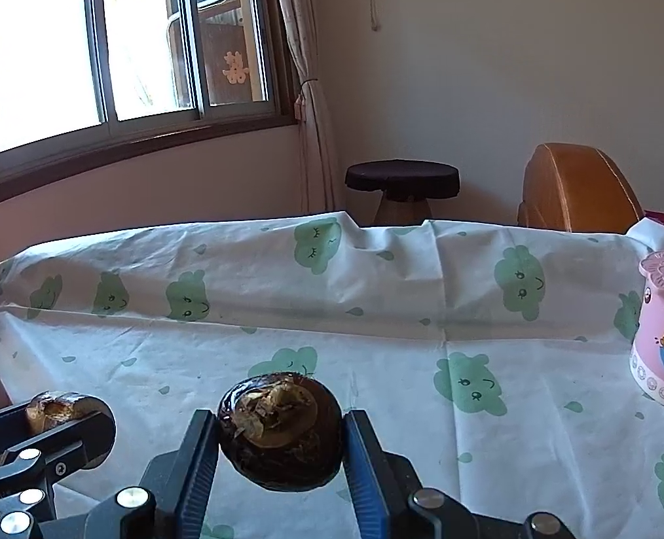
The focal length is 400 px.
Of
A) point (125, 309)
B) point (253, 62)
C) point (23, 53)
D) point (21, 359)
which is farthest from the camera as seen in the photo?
point (253, 62)

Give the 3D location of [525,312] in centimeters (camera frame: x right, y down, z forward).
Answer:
(15.4, 2.9, 29.1)

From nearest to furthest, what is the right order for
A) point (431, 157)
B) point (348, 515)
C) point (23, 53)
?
point (348, 515), point (23, 53), point (431, 157)

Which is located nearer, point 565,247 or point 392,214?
point 565,247

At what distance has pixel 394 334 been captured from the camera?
30.0 cm

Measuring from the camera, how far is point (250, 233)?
364mm

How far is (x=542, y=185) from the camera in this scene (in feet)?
4.339

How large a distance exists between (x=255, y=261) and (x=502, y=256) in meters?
0.211

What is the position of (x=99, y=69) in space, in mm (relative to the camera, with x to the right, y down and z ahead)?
(-824, -784, 1184)

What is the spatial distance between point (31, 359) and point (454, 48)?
7.919 feet

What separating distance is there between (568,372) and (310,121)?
2.173 m

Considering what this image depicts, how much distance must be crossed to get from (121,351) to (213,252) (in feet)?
0.401

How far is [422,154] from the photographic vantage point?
91.37 inches

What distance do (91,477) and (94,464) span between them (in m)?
0.058

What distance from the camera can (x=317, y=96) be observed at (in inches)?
85.54

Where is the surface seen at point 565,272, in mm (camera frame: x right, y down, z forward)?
(197, -3, 297)

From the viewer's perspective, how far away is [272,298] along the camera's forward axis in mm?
326

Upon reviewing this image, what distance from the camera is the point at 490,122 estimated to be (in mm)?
2090

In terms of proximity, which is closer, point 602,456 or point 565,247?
point 602,456

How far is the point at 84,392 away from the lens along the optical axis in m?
0.238

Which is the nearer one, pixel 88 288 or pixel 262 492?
pixel 262 492

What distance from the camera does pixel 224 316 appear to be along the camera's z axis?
0.333 metres

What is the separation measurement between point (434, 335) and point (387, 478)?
227mm
